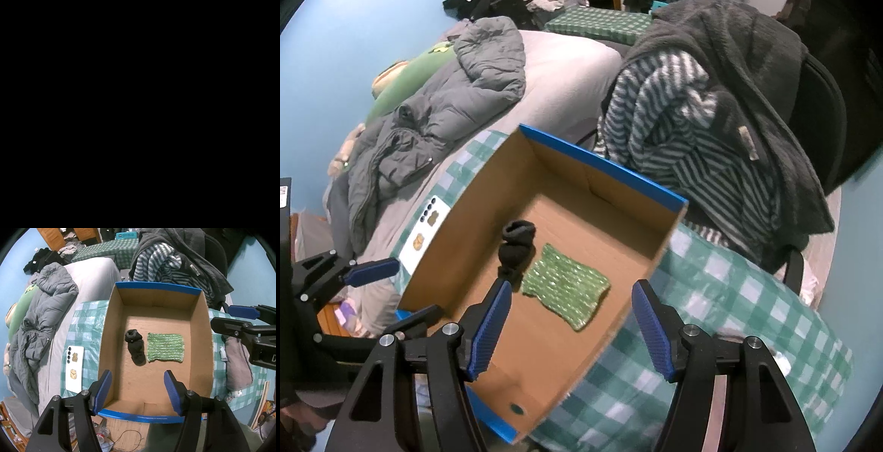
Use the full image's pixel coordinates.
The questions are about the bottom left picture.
Nearer to camera: the cardboard box at 112,338, or the spot at 71,264?
Options: the cardboard box at 112,338 | the spot at 71,264
the cardboard box at 112,338
Give me the range from the camera to the black sock at 135,347.
Options: 0.423 metres | 0.266 metres | 0.167 metres | 0.105 metres
0.266 metres
Report the depth value at the green knitted cloth at 165,347.
Options: 0.280 metres | 0.480 metres
0.280 metres
i need the depth for the checked tabletop at 84,324
Options: 0.331 metres | 0.677 metres
0.331 metres
How far apart are the cardboard box at 112,338 and the green knitted cloth at 165,347 in real space, point to point?
Options: 0.057 metres | 0.090 metres | 0.141 metres
0.141 metres
